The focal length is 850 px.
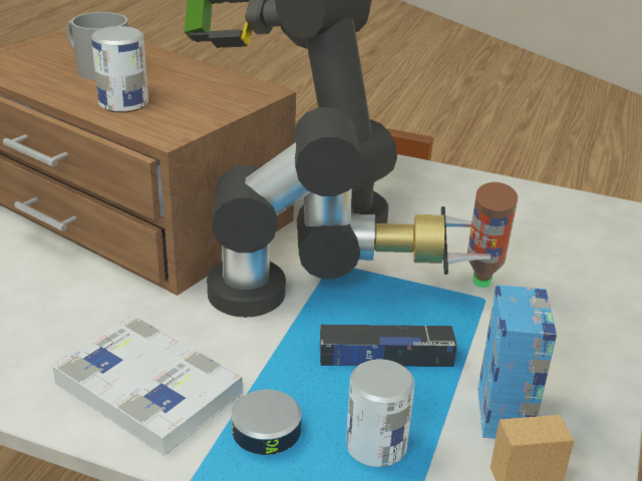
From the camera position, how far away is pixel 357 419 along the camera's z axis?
0.972 meters

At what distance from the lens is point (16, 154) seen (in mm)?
1362

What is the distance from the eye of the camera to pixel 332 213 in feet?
3.924

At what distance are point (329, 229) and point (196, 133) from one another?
0.234 metres

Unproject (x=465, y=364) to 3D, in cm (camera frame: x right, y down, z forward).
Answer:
(20.0, 17.1, 116.7)

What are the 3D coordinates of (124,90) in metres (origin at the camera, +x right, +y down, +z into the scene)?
(-0.287, -0.219, 1.237)

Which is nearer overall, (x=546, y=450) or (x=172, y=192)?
(x=546, y=450)

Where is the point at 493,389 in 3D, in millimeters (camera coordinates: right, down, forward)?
(205, 177, 1006)

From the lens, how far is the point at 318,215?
1200mm

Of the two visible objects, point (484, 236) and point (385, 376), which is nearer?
point (385, 376)

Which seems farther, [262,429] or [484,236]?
[484,236]

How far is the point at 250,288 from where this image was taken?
1.237m

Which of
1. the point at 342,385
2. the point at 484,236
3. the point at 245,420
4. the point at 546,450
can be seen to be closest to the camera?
the point at 546,450

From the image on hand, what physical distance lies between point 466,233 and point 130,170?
0.590 meters

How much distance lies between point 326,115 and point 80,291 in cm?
46.3

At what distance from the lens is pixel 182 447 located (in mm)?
1018

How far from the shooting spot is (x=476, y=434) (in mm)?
1054

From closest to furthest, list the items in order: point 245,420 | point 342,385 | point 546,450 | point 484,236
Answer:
point 546,450
point 245,420
point 342,385
point 484,236

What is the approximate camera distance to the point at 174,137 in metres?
1.192

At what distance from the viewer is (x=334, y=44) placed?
131.3 cm

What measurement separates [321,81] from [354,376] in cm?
55.4

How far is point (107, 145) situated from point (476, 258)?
0.555m

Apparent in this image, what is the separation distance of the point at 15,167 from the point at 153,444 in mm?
597
